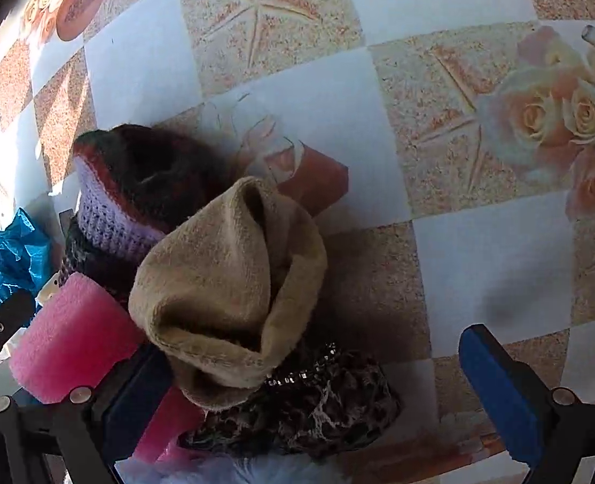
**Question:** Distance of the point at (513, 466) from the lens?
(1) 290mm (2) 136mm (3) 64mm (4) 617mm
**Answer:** 2

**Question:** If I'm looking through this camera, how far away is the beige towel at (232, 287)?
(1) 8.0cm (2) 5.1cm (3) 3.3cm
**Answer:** 1

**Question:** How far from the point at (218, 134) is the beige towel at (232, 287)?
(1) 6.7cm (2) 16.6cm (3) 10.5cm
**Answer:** 1

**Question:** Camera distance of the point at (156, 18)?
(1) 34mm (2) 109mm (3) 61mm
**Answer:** 2

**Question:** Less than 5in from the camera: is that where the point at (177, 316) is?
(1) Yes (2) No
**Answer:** 1

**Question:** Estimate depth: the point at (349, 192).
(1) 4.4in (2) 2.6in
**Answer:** 1

